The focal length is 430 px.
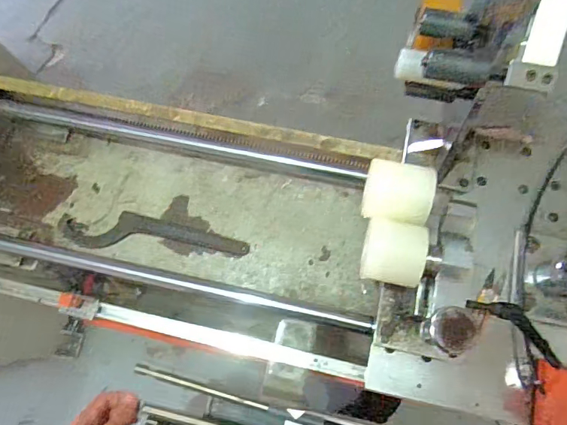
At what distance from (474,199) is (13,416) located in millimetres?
1507

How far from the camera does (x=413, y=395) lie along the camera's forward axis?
22.56 inches

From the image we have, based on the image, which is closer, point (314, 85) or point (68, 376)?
point (68, 376)

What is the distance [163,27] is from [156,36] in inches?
1.69

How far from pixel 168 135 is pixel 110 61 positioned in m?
1.11

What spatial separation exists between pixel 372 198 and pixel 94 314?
501 mm

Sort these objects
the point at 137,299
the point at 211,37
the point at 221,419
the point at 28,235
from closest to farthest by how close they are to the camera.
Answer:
the point at 221,419 → the point at 28,235 → the point at 137,299 → the point at 211,37

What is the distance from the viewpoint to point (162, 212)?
29.62 inches

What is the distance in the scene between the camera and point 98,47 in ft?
5.57

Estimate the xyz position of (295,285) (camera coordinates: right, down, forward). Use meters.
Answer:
(0.019, 0.119, 0.706)

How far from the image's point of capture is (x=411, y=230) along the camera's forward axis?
0.47 metres

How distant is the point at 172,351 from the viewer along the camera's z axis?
137.8 cm

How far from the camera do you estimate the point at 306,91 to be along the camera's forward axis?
5.375ft

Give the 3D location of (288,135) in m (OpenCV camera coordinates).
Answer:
(0.009, -0.139, 0.781)

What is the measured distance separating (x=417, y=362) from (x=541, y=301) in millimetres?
183

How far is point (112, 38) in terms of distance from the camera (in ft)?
5.57

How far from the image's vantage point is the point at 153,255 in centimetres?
74.4

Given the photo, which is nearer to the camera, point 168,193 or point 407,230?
point 407,230

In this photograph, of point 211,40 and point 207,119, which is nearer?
point 207,119

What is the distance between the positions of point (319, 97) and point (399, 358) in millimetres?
1223

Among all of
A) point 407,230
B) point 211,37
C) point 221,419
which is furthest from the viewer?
point 211,37

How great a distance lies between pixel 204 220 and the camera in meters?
0.74

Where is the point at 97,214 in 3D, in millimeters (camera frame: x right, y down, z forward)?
(-323, 3, 751)
